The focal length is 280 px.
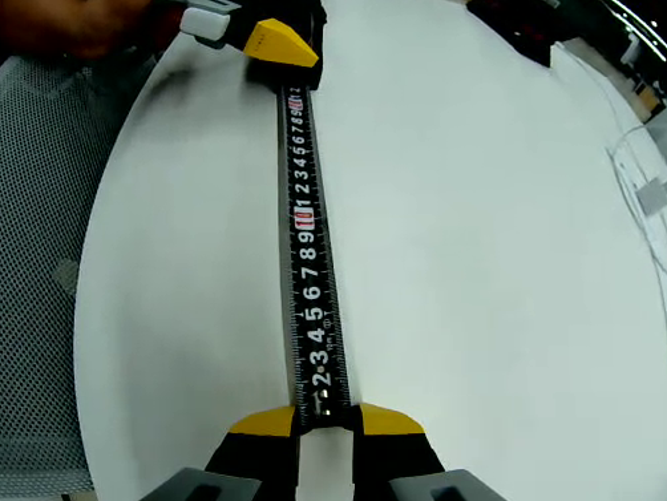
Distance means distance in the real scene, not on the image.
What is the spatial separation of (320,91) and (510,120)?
0.586ft

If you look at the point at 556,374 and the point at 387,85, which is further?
the point at 387,85

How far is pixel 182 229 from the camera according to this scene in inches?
6.04

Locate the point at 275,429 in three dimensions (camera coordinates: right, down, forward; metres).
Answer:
(-0.019, 0.059, 0.078)

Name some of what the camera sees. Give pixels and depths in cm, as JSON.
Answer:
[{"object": "blade", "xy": [307, 259], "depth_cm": 12.9}]

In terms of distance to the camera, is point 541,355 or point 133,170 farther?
point 133,170

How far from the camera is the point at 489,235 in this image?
162mm

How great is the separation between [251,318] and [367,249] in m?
0.072

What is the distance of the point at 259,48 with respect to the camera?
0.148 m

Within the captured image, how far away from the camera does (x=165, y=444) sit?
0.106 metres

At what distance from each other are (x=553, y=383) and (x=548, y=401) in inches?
0.51

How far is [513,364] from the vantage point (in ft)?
0.438

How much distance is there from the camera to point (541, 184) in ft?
0.604

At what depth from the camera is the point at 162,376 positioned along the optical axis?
12.1 cm

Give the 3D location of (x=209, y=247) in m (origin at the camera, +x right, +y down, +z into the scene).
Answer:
(-0.071, -0.002, 0.150)

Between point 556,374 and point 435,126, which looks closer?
point 556,374

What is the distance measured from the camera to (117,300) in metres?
0.134

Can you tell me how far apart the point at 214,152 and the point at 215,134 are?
0.060 ft
